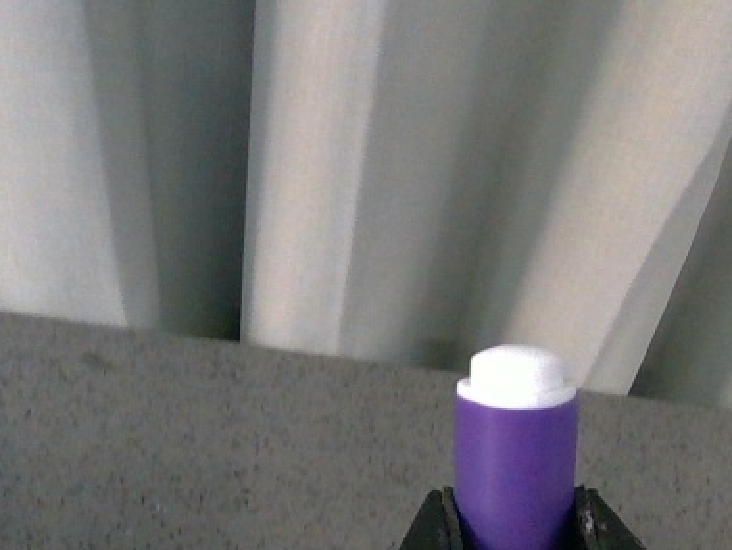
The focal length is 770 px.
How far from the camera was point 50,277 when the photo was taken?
350 millimetres

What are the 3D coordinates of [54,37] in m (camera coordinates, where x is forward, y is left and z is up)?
(0.289, 0.108, 0.082)

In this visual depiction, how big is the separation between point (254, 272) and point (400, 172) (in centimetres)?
8.4

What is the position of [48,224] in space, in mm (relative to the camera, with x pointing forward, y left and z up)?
(334, 131, 20)

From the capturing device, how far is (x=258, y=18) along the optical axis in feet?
0.992

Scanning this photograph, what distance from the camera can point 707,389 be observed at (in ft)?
1.318

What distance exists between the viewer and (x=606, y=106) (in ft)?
1.041

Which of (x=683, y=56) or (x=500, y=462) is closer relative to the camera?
(x=500, y=462)

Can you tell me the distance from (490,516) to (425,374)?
28.7 cm

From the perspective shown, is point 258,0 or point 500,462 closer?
point 500,462

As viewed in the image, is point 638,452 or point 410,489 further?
point 638,452

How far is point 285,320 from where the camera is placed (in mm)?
365

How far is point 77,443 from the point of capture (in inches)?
11.76

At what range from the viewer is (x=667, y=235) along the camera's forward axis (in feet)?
1.065

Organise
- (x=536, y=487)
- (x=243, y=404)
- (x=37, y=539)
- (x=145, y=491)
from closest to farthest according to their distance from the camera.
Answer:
1. (x=536, y=487)
2. (x=37, y=539)
3. (x=145, y=491)
4. (x=243, y=404)

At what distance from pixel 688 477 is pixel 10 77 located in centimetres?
32.3

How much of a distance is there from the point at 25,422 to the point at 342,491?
0.413ft

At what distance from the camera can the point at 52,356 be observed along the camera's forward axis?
341mm

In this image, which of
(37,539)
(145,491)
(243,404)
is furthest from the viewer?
(243,404)

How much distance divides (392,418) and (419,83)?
14.1 cm

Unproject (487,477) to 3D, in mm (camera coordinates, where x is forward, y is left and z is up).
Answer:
(85, -14, -23)

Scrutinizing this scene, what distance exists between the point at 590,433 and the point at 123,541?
0.209 meters

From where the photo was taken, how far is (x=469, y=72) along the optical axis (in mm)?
329
